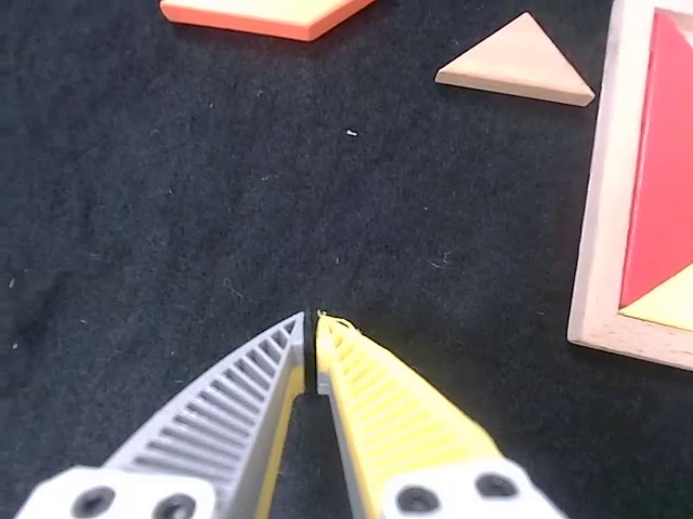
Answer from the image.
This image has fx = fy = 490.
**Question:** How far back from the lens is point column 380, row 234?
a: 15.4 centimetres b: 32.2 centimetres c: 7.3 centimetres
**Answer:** a

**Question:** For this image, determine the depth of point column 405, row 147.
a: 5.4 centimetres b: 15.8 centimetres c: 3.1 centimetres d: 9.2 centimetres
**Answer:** b

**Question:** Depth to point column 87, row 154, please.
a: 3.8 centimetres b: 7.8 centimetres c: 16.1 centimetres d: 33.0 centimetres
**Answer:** c

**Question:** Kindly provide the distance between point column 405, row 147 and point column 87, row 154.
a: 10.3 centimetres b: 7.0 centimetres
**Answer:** a

